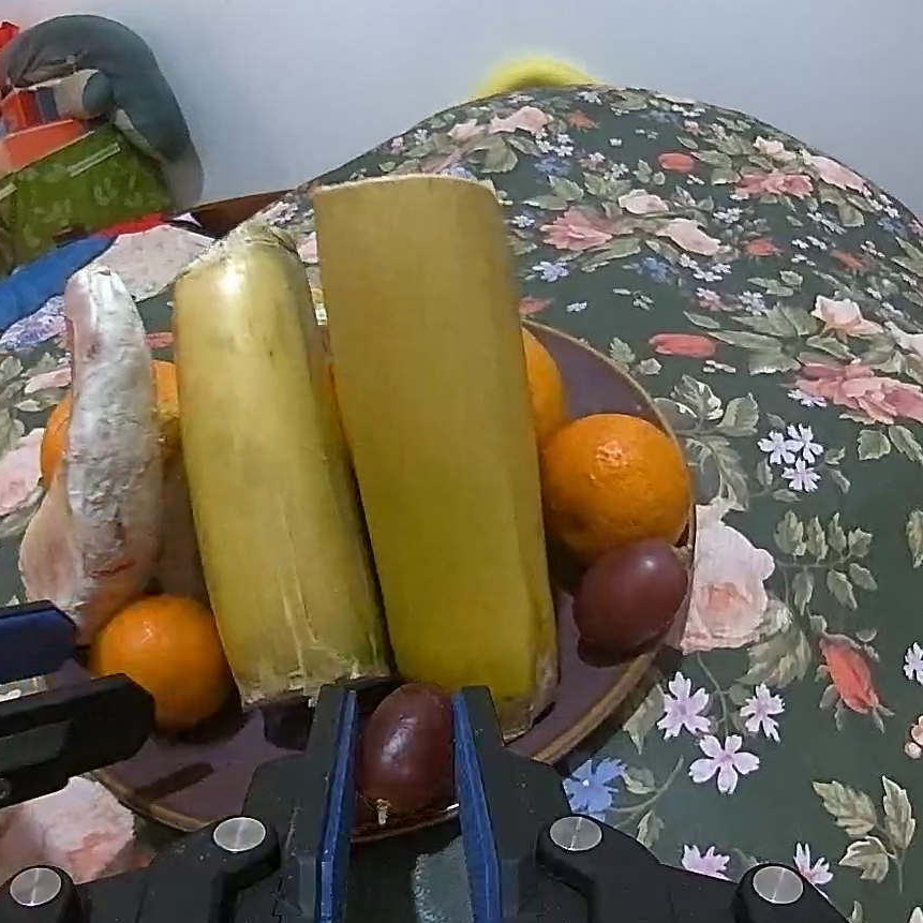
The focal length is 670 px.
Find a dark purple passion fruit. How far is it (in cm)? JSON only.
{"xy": [406, 749], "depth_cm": 11.1}
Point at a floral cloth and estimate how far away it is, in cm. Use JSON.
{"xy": [897, 589], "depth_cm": 14.6}
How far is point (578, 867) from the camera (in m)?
0.072
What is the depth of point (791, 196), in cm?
34.5
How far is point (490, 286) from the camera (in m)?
0.106
